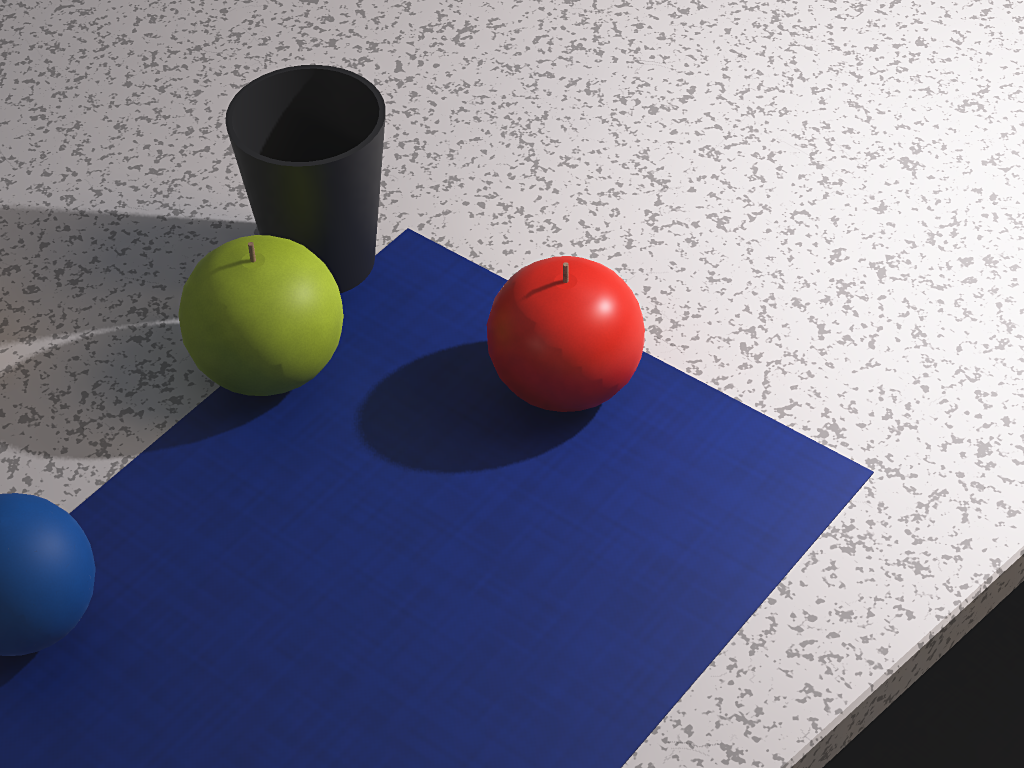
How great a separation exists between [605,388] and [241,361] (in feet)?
0.534

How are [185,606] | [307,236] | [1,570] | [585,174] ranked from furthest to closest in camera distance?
[585,174] > [307,236] > [185,606] > [1,570]

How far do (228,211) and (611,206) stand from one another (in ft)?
0.642

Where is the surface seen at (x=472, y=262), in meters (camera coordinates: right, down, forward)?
(-0.020, -0.060, 1.014)

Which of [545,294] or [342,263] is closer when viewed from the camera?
[545,294]

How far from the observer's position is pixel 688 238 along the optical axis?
40.37 inches

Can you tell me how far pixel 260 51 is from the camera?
113.7cm

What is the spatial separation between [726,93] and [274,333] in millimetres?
326

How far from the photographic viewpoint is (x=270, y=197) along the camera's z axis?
94.7cm

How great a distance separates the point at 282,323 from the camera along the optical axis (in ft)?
2.975

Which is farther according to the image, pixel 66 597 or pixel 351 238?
pixel 351 238

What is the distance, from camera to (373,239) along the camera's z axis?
995 millimetres

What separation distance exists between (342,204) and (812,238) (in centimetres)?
24.1

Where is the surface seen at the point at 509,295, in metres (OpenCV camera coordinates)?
(-0.001, -0.040, 0.914)

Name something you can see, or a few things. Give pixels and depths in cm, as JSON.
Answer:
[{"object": "cup", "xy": [319, 190], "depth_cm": 93.8}]

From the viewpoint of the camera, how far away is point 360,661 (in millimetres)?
848

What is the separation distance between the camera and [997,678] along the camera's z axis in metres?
1.641

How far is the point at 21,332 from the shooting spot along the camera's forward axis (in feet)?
3.239
